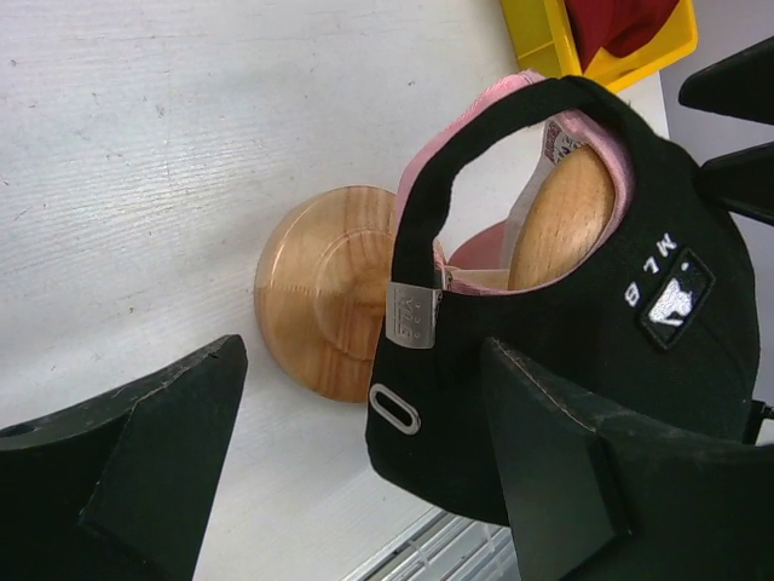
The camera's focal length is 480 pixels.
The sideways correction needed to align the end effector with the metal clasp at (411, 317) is 16 millimetres to the right.
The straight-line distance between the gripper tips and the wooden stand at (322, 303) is 165 millimetres.
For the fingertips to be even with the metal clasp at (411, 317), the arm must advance 11 millimetres.
